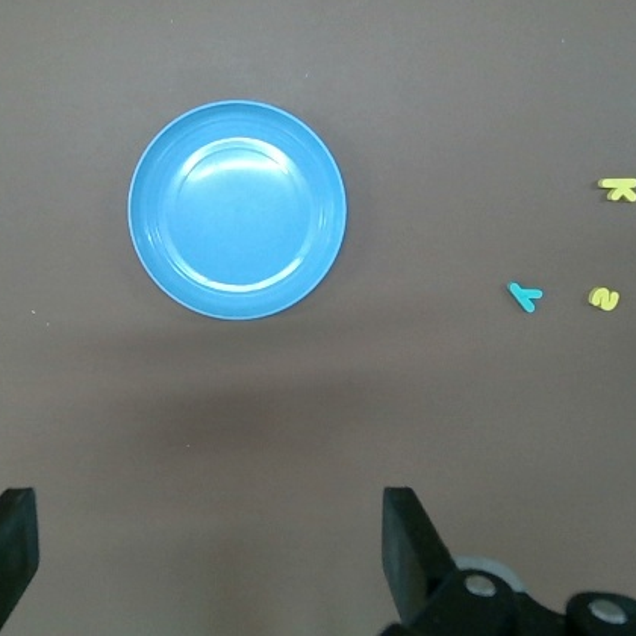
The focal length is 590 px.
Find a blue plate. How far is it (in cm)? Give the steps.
Pixel: (238, 190)
Opposite edges: (237, 100), (237, 318)
Apparent span = 318 - 100 = 218 px
Actual span: about 19.7 cm
Distance from the camera = focal length * actual span / apparent span = 590 * 19.7 / 218 = 53.3 cm
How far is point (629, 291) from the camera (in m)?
0.562
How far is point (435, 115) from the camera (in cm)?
54.1
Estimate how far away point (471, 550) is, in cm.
60.0
